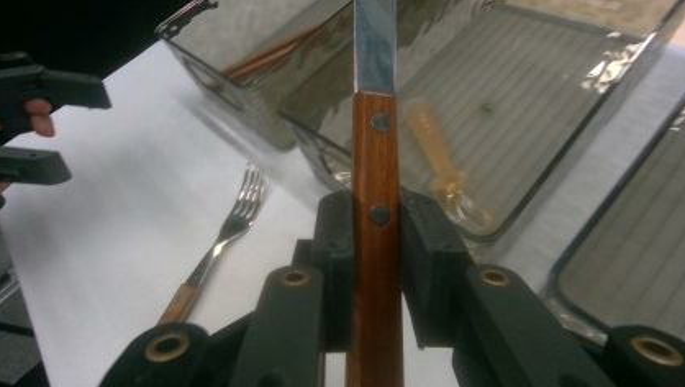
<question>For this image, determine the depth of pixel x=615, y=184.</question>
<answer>22.9 cm.</answer>
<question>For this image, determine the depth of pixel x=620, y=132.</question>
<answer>24.5 cm.</answer>
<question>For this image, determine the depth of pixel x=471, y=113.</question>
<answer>28.3 cm.</answer>
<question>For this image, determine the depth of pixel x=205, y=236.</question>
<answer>28.3 cm.</answer>
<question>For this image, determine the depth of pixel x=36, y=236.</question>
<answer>32.7 cm.</answer>
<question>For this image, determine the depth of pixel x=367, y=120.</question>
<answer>9.2 cm.</answer>
